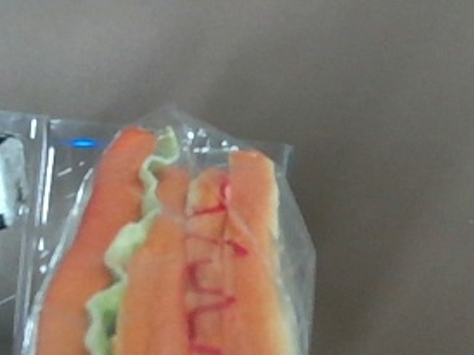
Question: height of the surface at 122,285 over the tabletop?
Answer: 22.2 cm

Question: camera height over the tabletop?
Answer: 35.4 cm

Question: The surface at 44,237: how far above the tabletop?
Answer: 0.0 cm

